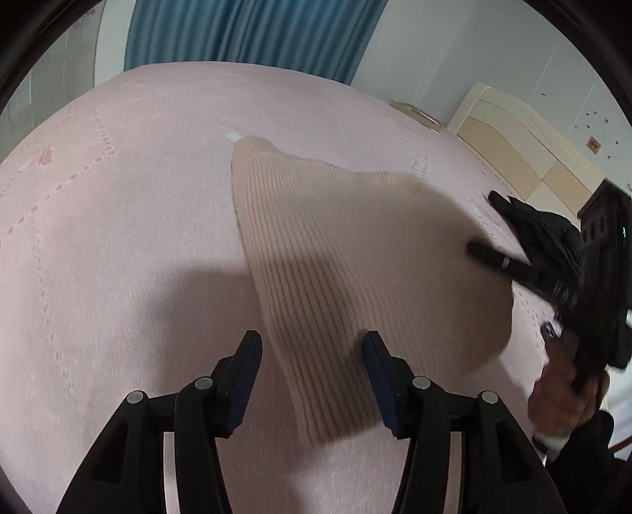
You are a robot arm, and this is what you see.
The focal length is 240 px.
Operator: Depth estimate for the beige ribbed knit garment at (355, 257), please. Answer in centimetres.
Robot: 17.1 centimetres from the camera.
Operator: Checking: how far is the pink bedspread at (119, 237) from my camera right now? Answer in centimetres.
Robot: The camera is 16.8 centimetres from the pink bedspread at (119, 237).
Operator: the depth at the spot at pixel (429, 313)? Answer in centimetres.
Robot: The spot at pixel (429, 313) sits about 15.7 centimetres away.
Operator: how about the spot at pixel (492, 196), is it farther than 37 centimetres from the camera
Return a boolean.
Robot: true
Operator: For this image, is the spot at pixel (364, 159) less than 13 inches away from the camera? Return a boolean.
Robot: false
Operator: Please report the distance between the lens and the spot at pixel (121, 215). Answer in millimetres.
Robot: It's about 181 millimetres away.
